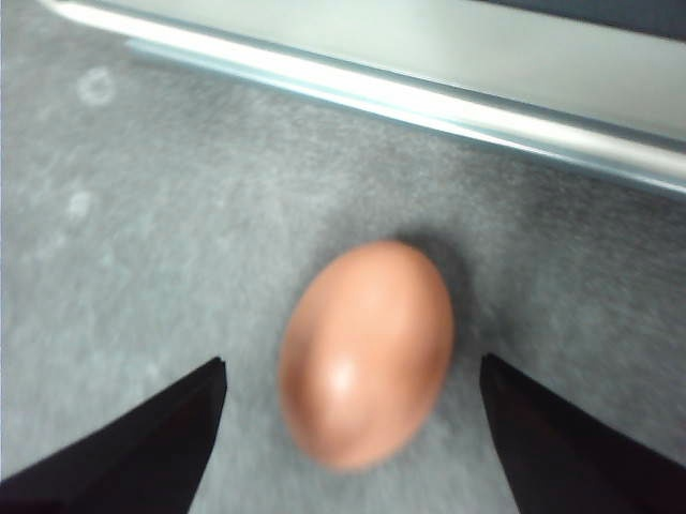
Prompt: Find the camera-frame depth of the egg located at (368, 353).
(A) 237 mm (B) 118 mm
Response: B

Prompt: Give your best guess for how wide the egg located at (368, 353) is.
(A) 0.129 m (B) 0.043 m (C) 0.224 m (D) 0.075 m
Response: B

